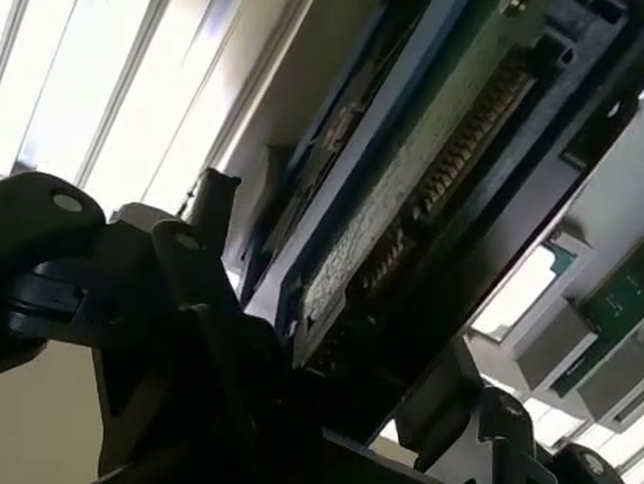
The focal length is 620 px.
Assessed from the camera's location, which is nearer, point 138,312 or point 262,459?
point 262,459

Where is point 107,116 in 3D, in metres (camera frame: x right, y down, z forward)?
(-0.079, -0.046, 0.229)

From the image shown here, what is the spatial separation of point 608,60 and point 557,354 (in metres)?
0.188

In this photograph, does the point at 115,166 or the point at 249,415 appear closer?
the point at 249,415

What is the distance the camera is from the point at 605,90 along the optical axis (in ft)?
0.278

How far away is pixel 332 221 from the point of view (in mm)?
134

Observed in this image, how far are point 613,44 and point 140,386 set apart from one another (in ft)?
0.276

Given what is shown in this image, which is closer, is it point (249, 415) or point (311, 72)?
point (249, 415)

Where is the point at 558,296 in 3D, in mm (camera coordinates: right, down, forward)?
(96, 23, 256)

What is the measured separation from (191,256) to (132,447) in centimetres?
3.6

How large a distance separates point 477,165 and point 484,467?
0.046 meters

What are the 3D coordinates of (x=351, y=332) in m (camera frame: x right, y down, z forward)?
(0.005, 0.015, 0.105)

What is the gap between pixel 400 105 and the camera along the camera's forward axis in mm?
125

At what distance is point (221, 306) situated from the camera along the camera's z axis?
102 mm

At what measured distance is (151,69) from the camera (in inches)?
8.71

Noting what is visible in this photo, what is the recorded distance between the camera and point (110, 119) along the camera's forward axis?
230 mm

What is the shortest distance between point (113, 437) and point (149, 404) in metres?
0.012

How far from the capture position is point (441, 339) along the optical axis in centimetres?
10.2

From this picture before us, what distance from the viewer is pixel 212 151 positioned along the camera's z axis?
0.236m

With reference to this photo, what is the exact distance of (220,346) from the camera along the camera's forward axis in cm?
8.8

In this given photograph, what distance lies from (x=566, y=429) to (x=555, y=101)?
0.260m

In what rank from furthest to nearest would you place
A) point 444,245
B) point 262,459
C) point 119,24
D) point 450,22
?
point 119,24, point 450,22, point 444,245, point 262,459

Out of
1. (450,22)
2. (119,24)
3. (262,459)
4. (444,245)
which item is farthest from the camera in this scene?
(119,24)
